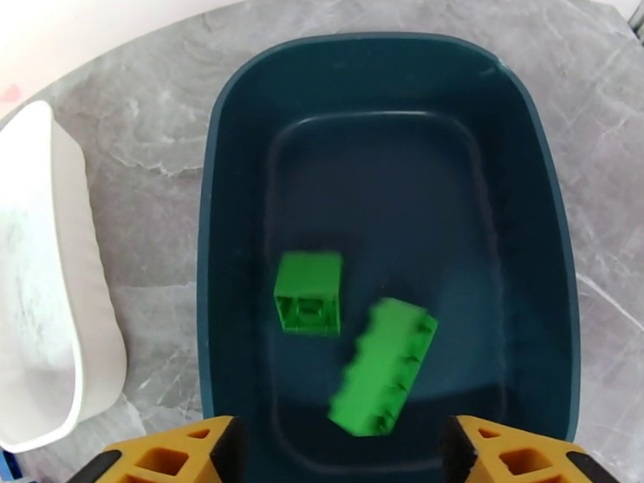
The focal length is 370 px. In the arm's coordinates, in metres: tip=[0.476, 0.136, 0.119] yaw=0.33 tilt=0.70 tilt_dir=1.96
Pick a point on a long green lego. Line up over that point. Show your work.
Long green lego: at (383, 367)
Where the gripper would land: (354, 393)
Offset right in the picture ≈ 0.014 m
Offset up in the picture ≈ 0.012 m
Picture right, in the arm's axes = (cos(yaw), sin(yaw)) = (cos(0.33), sin(0.33)) = (0.946, 0.324)
Picture up, in the arm's axes = (-sin(yaw), cos(yaw)) = (-0.324, 0.946)
Move = offset right × picture right + offset up × picture up = 0.014 × (0.946, 0.324) + 0.012 × (-0.324, 0.946) = (0.009, 0.016) m
Goal = tip + move = (0.476, 0.136) + (0.009, 0.016) = (0.485, 0.152) m
Length of the move = √(0.009² + 0.016²) = 0.018 m
Lined up to begin with (within 0.02 m)? 0.018 < 0.02, so yes
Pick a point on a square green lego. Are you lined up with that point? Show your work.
Square green lego: at (309, 293)
Where the gripper would land: (354, 393)
Offset right in the picture ≈ -0.020 m
Offset up in the picture ≈ 0.047 m
Picture right, in the arm's axes = (cos(yaw), sin(yaw)) = (cos(0.33), sin(0.33)) = (0.946, 0.324)
Picture up, in the arm's axes = (-sin(yaw), cos(yaw)) = (-0.324, 0.946)
Move = offset right × picture right + offset up × picture up = -0.020 × (0.946, 0.324) + 0.047 × (-0.324, 0.946) = (-0.034, 0.038) m
Goal = tip + move = (0.476, 0.136) + (-0.034, 0.038) = (0.442, 0.174) m
Length of the move = √((-0.034)² + 0.038²) = 0.051 m
Lined up (within 0.02 m)? 0.051 ≥ 0.02, so no
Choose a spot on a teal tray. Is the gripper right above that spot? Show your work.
Teal tray: at (244, 205)
Where the gripper would land: (354, 393)
Offset right in the picture ≈ -0.056 m
Offset up in the picture ≈ 0.094 m
Picture right, in the arm's axes = (cos(yaw), sin(yaw)) = (cos(0.33), sin(0.33)) = (0.946, 0.324)
Picture up, in the arm's axes = (-sin(yaw), cos(yaw)) = (-0.324, 0.946)
Move = offset right × picture right + offset up × picture up = -0.056 × (0.946, 0.324) + 0.094 × (-0.324, 0.946) = (-0.083, 0.071) m
Goal = tip + move = (0.476, 0.136) + (-0.083, 0.071) = (0.393, 0.207) m
Length of the move = √((-0.083)² + 0.071²) = 0.109 m
Lined up (within 0.02 m)? 0.109 ≥ 0.02, so no
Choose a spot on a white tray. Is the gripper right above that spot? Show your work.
White tray: at (45, 318)
Where the gripper would land: (354, 393)
Offset right in the picture ≈ -0.242 m
Offset up in the picture ≈ 0.026 m
Picture right, in the arm's axes = (cos(yaw), sin(yaw)) = (cos(0.33), sin(0.33)) = (0.946, 0.324)
Picture up, in the arm's axes = (-sin(yaw), cos(yaw)) = (-0.324, 0.946)
Move = offset right × picture right + offset up × picture up = -0.242 × (0.946, 0.324) + 0.026 × (-0.324, 0.946) = (-0.237, -0.054) m
Goal = tip + move = (0.476, 0.136) + (-0.237, -0.054) = (0.239, 0.082) m
Length of the move = √((-0.237)² + (-0.054)²) = 0.243 m
Lined up (within 0.02 m)? 0.243 ≥ 0.02, so no
